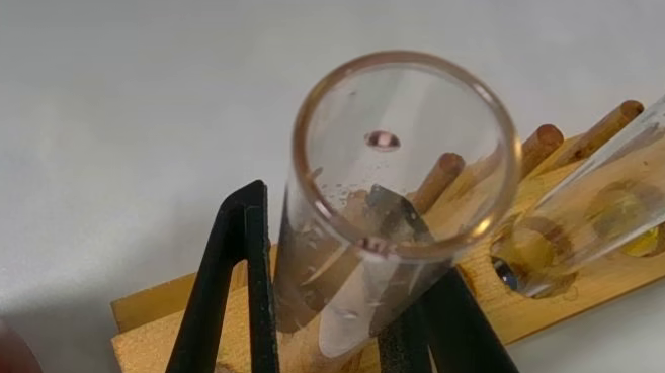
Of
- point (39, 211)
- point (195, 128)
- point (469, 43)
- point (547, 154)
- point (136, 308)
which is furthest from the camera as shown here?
point (469, 43)

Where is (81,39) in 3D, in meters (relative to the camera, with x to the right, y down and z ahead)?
(-0.105, -0.061, 0.267)

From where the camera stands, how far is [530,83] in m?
0.291

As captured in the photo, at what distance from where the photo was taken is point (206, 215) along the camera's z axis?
0.799 ft

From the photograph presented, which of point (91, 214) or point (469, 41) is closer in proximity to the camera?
point (91, 214)

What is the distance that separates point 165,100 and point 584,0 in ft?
0.639

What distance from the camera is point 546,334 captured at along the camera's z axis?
24.5cm

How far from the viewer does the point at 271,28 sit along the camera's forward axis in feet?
0.930

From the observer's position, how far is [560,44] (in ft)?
0.990

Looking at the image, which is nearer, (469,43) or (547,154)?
(547,154)

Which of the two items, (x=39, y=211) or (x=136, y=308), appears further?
(x=39, y=211)

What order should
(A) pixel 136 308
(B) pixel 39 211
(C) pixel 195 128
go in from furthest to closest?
(C) pixel 195 128 → (B) pixel 39 211 → (A) pixel 136 308

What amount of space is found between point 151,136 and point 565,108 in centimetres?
17.2

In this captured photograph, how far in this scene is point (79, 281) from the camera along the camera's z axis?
0.740ft

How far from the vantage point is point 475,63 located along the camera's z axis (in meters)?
0.291

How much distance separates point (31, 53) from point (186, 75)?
0.065 m

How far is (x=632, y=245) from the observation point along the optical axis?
16.9 centimetres

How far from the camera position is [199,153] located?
254 mm

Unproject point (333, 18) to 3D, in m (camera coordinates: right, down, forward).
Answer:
(-0.001, -0.072, 0.290)

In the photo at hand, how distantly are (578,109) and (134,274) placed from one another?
19.5 cm

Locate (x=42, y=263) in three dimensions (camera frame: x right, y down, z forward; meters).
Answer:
(-0.106, 0.028, 0.226)

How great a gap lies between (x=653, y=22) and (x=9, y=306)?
0.979ft

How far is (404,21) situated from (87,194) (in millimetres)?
154
